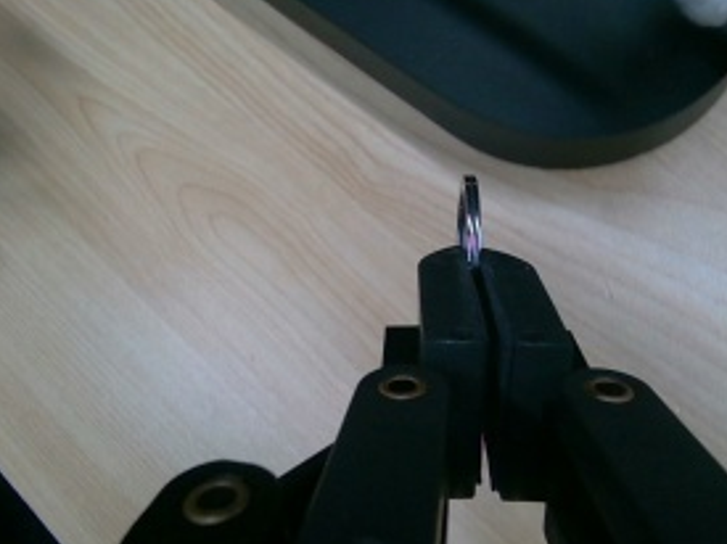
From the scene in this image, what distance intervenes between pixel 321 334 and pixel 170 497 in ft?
0.571

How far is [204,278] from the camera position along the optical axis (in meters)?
0.252

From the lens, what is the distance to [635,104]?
220 mm

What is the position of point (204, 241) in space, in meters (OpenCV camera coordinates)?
(-0.067, -0.013, 0.256)

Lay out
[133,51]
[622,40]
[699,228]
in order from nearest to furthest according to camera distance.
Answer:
[699,228], [622,40], [133,51]

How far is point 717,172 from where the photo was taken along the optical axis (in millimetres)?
209

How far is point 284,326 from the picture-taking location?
0.238 meters

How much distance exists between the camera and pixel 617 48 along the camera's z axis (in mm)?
227

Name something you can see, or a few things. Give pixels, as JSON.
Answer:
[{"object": "ring", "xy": [469, 220]}]

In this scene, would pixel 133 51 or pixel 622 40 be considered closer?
pixel 622 40

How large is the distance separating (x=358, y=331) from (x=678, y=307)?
122 mm

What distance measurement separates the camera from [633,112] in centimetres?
21.9

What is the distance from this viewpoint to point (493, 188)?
0.752 feet

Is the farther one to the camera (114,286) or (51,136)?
(51,136)

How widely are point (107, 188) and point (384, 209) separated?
0.429 ft

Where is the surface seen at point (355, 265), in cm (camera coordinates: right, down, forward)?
(-0.3, -0.3, 23.7)

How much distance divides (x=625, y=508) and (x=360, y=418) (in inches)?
1.16

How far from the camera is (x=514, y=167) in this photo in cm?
22.9
